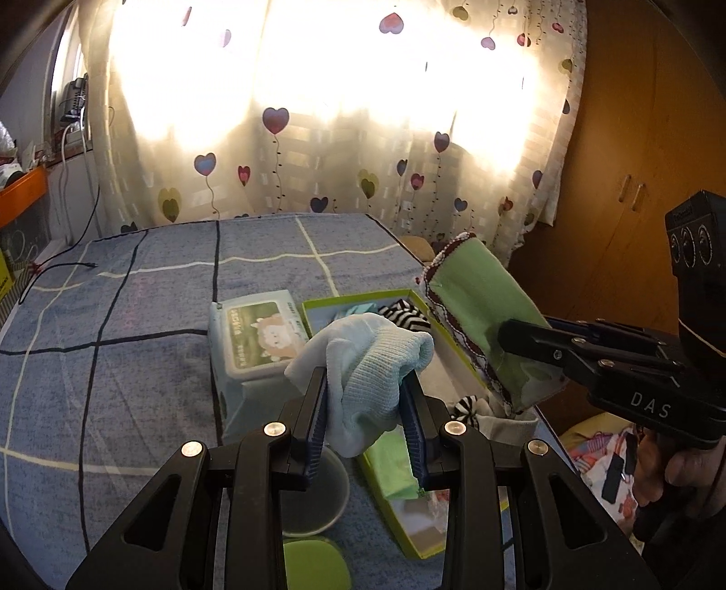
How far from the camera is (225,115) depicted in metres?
0.43

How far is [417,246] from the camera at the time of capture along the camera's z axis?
0.67 metres

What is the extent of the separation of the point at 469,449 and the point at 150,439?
26.0 cm

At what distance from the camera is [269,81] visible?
0.43m

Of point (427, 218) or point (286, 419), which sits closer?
point (286, 419)

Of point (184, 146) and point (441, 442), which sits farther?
point (184, 146)

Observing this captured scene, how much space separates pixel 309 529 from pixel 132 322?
0.32 metres

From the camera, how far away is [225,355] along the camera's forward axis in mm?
196

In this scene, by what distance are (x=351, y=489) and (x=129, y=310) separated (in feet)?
1.14

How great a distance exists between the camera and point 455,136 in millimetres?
694

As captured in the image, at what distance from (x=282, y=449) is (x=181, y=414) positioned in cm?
20.6

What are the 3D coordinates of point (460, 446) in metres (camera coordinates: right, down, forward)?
(0.029, 0.041, 0.069)

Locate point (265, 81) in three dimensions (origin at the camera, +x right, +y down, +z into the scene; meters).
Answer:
(-0.203, -0.473, 0.425)

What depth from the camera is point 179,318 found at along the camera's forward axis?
28.9cm

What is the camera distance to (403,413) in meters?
0.10

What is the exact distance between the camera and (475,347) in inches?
6.09

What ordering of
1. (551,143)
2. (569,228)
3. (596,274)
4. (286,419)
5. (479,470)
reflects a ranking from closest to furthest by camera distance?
(479,470)
(286,419)
(551,143)
(596,274)
(569,228)

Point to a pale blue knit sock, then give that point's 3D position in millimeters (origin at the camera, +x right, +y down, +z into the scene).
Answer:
[367, 358], at (3, 20, 104)
